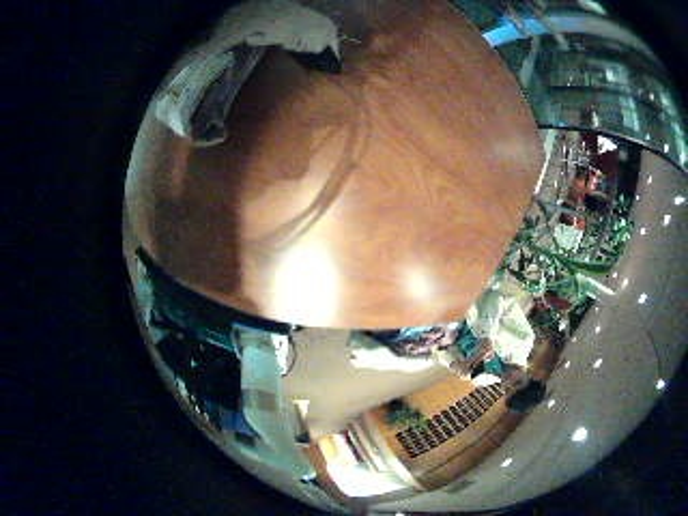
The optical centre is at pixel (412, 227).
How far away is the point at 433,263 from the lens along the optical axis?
0.965 ft

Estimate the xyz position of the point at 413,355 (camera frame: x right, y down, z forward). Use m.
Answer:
(0.004, 0.506, 0.530)

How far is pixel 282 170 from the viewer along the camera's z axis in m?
0.135

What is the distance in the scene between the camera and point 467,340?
2.407 feet

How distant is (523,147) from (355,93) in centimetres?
37.9

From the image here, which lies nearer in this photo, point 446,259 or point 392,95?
point 392,95

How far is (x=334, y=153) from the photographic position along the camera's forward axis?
156mm

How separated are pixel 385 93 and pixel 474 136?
158 mm

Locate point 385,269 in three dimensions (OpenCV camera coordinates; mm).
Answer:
(-42, 67, 246)

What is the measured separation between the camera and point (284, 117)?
0.378ft

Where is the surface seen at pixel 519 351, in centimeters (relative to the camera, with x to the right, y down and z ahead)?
(53.2, 62.2, 57.9)

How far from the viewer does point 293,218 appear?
0.157 meters

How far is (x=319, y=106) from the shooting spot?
129mm

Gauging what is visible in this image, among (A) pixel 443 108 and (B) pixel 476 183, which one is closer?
(A) pixel 443 108

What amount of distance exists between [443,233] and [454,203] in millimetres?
55

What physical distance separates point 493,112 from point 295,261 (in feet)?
1.303

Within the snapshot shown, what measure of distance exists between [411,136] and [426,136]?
2.3 centimetres

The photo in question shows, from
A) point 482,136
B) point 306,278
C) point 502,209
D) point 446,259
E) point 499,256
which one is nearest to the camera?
point 306,278

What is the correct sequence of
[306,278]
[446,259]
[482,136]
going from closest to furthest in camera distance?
[306,278], [482,136], [446,259]

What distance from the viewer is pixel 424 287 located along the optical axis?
30.7 centimetres

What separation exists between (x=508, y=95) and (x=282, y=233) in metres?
0.457

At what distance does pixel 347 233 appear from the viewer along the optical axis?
0.645 ft

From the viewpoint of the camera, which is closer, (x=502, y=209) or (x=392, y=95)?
(x=392, y=95)
